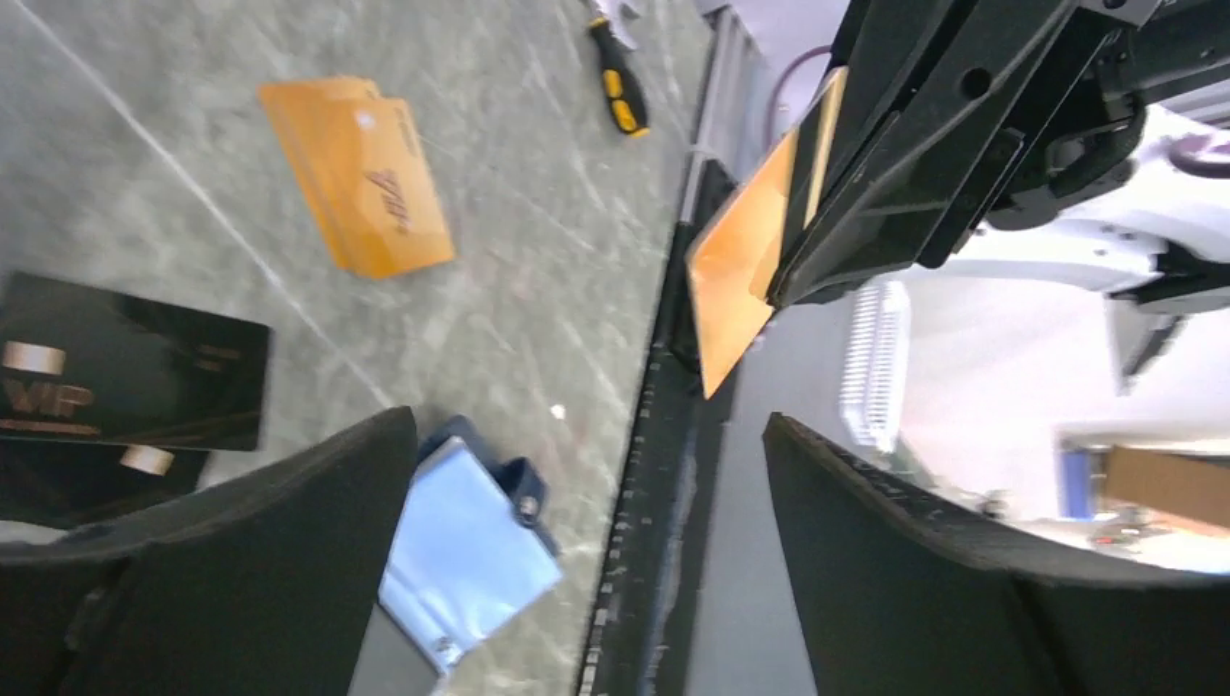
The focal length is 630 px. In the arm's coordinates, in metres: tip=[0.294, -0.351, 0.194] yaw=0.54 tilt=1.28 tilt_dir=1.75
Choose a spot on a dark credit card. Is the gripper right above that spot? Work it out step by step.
Dark credit card: pixel (129, 370)
Going straight down, the gripper lands at: (275, 451)
Offset right in the picture ≈ -0.056 m
Offset up in the picture ≈ 0.025 m
Picture right, in the arm's axes = (cos(yaw), sin(yaw)) = (cos(0.54), sin(0.54)) = (0.858, 0.514)
Picture up, in the arm's axes = (-sin(yaw), cos(yaw)) = (-0.514, 0.858)
Move = offset right * picture right + offset up * picture up = -0.056 * (0.858, 0.514) + 0.025 * (-0.514, 0.858) = (-0.061, -0.007) m
New position = tip + move = (0.294, -0.351) + (-0.061, -0.007) = (0.233, -0.358) m
Length of the move = sqrt((-0.061)^2 + (-0.007)^2) = 0.061 m
Lined up (within 0.02 m)? 0.061 >= 0.02, so no
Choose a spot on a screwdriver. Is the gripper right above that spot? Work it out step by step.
Screwdriver: pixel (621, 86)
Going straight down, the gripper lands at: (275, 451)
Offset right in the picture ≈ 0.196 m
Offset up in the picture ≈ 0.274 m
Picture right, in the arm's axes = (cos(yaw), sin(yaw)) = (cos(0.54), sin(0.54)) = (0.858, 0.514)
Picture up, in the arm's axes = (-sin(yaw), cos(yaw)) = (-0.514, 0.858)
Move = offset right * picture right + offset up * picture up = 0.196 * (0.858, 0.514) + 0.274 * (-0.514, 0.858) = (0.027, 0.336) m
New position = tip + move = (0.294, -0.351) + (0.027, 0.336) = (0.321, -0.015) m
Length of the move = sqrt(0.027^2 + 0.336^2) = 0.337 m
Lined up (within 0.02 m)? 0.337 >= 0.02, so no
